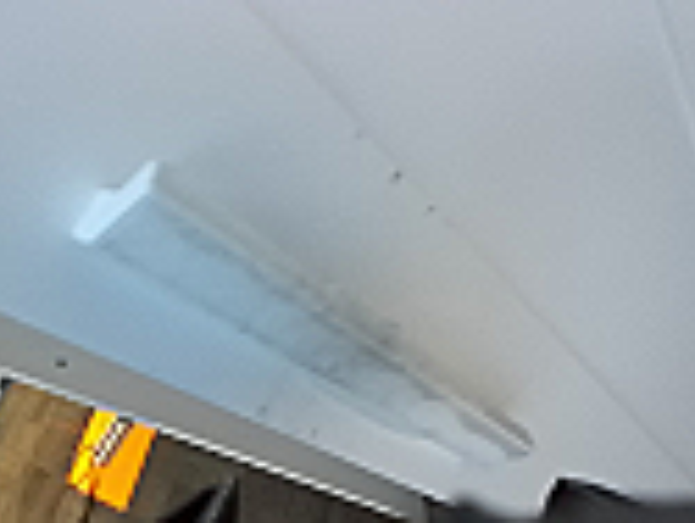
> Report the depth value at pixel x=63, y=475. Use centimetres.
221.6 centimetres
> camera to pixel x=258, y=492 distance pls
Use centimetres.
148.0 centimetres
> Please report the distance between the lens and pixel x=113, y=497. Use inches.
75.0 inches
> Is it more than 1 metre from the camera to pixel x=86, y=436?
yes
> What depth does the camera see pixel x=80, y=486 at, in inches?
81.9 inches
